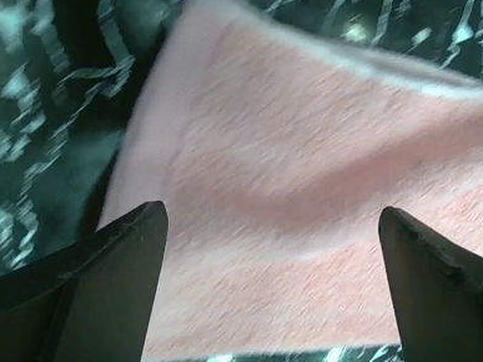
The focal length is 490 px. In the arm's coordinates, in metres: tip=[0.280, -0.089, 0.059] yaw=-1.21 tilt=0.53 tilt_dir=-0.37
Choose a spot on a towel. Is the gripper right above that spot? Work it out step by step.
Towel: at (275, 135)
Spot straight below the gripper: (226, 152)
Error right in the image: about 0.020 m
Error up in the image: about 0.004 m
Image right, in the arm's axes = (cos(yaw), sin(yaw)) = (cos(-1.21), sin(-1.21)) = (0.353, -0.936)
Image up, in the arm's axes = (-sin(yaw), cos(yaw)) = (0.936, 0.353)
Move = error right * image right + error up * image up = 0.020 * (0.353, -0.936) + 0.004 * (0.936, 0.353) = (0.011, -0.017) m
Goal = tip + move = (0.280, -0.089) + (0.011, -0.017) = (0.291, -0.106) m
Distance to move = sqrt(0.011^2 + (-0.017)^2) = 0.02025 m
Lined up (within 0.02 m)? 0.02025 >= 0.02, so no
